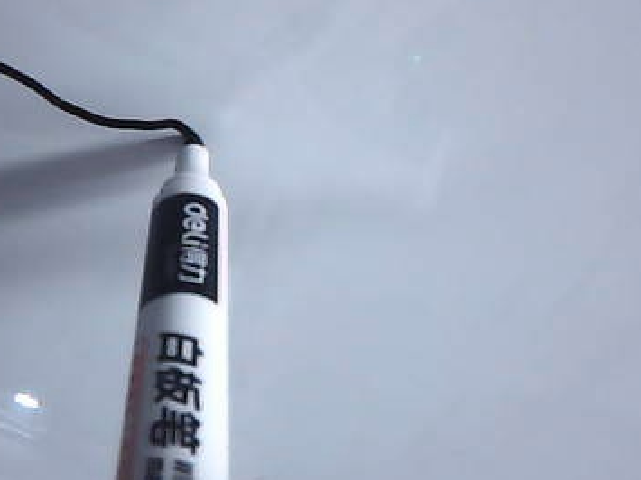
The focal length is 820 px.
1. Find the depth of the whiteboard at pixel (526, 323).
19.8 centimetres
2. Find the depth of pixel (102, 36).
16.8 centimetres
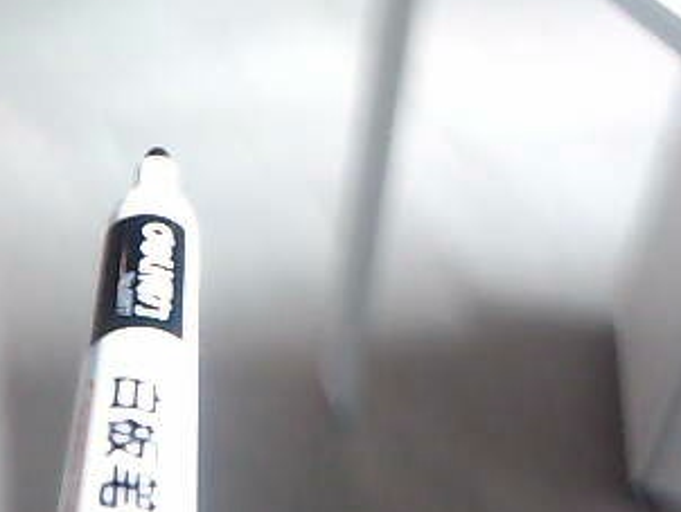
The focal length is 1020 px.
3. Find the depth of pixel (501, 10).
246.5 centimetres
4. Find the depth of pixel (533, 183).
186.4 centimetres
